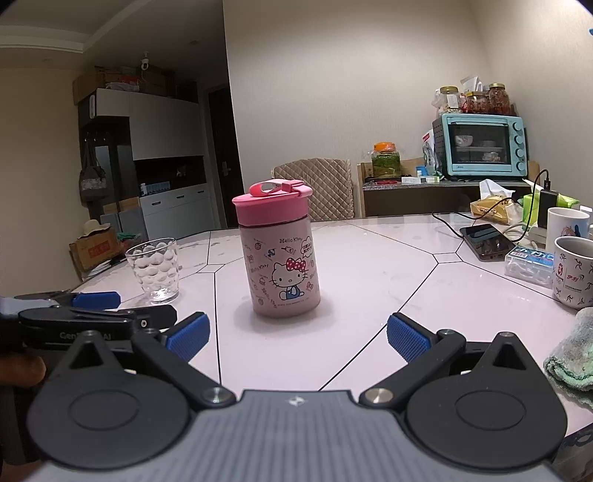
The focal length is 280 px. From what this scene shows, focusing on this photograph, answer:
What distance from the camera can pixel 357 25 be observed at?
117.1cm

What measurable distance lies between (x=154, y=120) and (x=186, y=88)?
85.3 centimetres

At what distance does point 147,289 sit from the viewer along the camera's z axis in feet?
1.221

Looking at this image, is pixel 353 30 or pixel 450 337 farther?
pixel 353 30

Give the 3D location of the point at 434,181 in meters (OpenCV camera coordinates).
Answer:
(0.596, -0.297, 1.074)

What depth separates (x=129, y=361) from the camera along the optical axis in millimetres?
78

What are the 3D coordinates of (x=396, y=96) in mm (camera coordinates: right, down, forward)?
(534, -829, 1267)

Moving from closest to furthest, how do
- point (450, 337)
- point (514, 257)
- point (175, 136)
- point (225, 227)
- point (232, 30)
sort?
point (450, 337) < point (514, 257) < point (232, 30) < point (175, 136) < point (225, 227)

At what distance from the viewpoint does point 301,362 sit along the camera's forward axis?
0.236 metres

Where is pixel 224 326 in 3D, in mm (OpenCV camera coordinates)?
(-87, 91, 310)

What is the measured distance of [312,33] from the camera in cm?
125.6

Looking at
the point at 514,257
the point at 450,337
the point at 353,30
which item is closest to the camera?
the point at 450,337

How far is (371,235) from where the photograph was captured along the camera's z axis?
597 mm

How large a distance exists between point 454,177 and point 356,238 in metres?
0.826

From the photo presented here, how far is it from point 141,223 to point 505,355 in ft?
8.722

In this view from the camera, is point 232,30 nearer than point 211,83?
Yes

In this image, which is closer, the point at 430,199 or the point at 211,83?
the point at 430,199

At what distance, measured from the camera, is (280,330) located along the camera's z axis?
29.1cm

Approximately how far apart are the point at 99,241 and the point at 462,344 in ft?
7.818

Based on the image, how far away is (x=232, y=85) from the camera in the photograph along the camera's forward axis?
4.890 feet

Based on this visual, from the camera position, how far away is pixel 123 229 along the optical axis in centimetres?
230.9

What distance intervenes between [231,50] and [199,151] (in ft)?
5.912

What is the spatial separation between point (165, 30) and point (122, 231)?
1911mm
